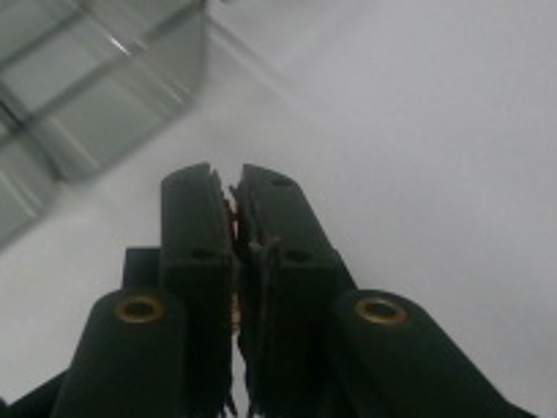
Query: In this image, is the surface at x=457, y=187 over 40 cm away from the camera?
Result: No.
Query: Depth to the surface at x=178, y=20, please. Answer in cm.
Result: Approximately 16.1 cm.
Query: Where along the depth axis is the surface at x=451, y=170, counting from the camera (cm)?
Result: Approximately 20.0 cm.
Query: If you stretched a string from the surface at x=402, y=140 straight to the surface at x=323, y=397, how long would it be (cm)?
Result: Approximately 13.3 cm.
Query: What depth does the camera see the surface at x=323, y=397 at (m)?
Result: Approximately 0.083 m.
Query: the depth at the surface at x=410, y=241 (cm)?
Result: Approximately 18.8 cm.
